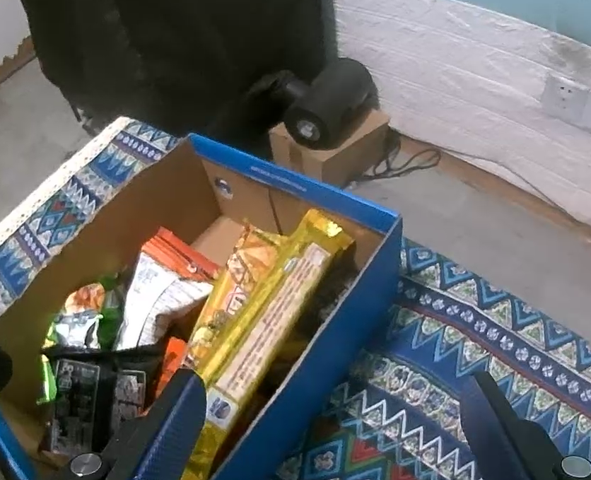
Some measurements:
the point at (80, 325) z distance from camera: 30.0 cm
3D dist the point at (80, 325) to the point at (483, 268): 76.5 cm
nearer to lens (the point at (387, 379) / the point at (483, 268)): The point at (387, 379)
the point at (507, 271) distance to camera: 81.8 cm
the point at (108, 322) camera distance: 31.2 cm
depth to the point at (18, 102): 180.1 cm
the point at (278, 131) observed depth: 97.8 cm
